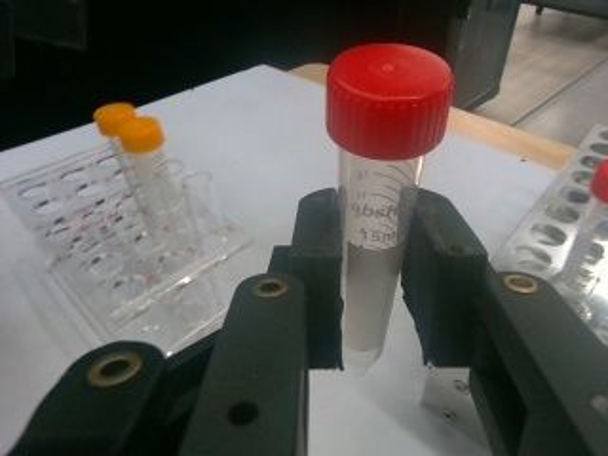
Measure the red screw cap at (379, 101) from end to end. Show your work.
Physical size ≈ 1.8 cm
Endpoints: (327, 101), (449, 101)
Apparent size = 449 − 327 = 122 px
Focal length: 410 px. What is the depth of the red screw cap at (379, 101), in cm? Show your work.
Depth = focal length × physical size / apparent size = 410 × 1.8 / 122 = 6.0 cm
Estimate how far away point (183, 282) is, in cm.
19.8
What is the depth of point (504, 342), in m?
0.062
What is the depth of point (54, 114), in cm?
71.8
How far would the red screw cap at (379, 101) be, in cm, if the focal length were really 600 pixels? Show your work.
Depth = focal length × physical size / apparent size = 600 × 1.8 / 122 = 8.9 cm
